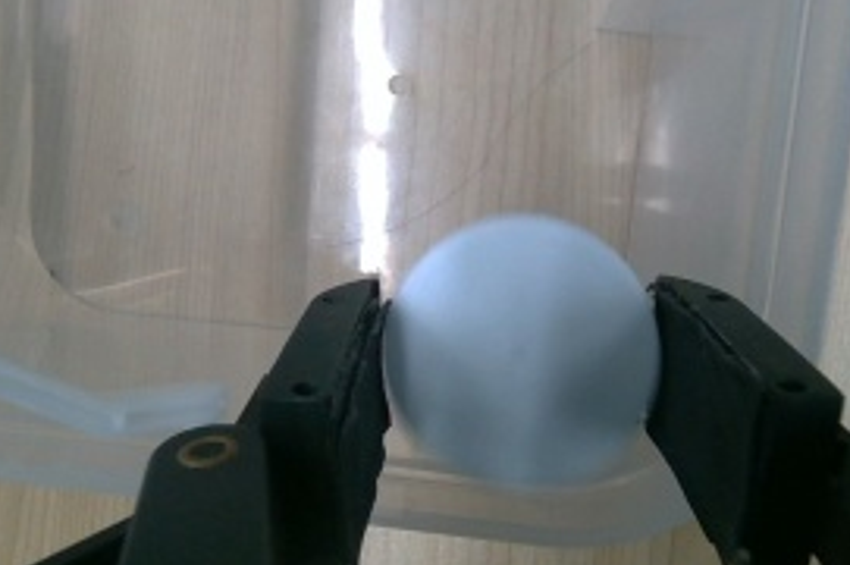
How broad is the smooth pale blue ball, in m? 0.038
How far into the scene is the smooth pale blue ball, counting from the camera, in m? 0.091
